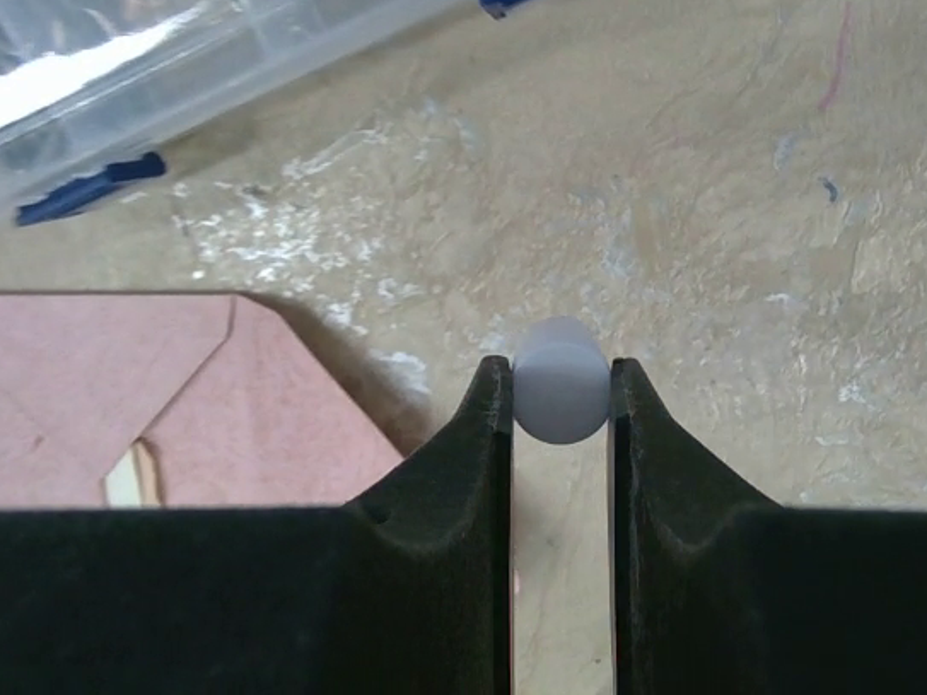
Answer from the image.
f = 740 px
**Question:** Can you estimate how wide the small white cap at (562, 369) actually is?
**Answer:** 1.7 cm

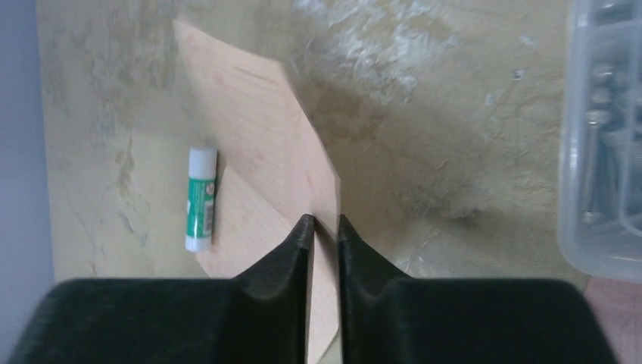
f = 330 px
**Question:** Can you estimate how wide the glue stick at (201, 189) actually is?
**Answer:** 1.9 cm

